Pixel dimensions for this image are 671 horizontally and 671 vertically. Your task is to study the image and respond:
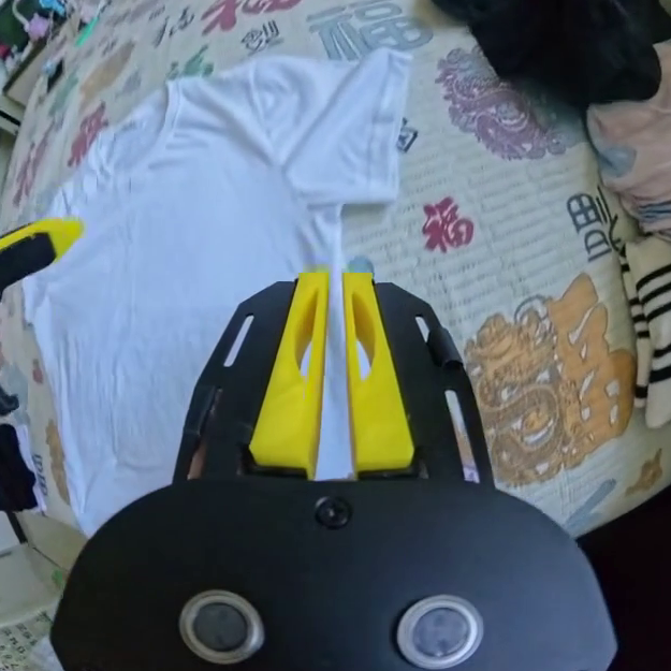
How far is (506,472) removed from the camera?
22.5 centimetres

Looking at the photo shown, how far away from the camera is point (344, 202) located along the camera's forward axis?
24.9 cm

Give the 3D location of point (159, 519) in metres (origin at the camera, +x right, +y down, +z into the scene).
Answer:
(-0.033, 0.036, 0.047)

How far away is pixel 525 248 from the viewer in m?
0.221

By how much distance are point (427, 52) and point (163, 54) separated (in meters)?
0.427

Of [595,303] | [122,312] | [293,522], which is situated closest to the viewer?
[293,522]

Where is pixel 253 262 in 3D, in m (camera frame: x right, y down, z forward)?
(-0.076, -0.066, 0.266)

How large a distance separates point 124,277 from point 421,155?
1.171ft

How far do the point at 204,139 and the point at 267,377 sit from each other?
1.087 ft

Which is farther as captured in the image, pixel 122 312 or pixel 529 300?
pixel 122 312

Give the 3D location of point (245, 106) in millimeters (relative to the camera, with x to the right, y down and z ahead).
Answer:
(-104, -253, 266)

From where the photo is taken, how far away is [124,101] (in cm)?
32.1

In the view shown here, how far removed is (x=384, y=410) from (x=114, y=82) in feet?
2.259

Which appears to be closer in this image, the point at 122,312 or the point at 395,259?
the point at 395,259

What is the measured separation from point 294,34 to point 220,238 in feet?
0.931

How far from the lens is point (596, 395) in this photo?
0.693 feet

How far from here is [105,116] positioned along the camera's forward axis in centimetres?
33.3

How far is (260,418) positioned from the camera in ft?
0.232

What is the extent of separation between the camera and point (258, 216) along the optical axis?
0.265 meters

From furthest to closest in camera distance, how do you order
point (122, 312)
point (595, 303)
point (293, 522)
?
point (122, 312) > point (595, 303) > point (293, 522)

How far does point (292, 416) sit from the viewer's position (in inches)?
2.81

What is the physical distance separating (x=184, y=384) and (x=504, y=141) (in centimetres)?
39.8
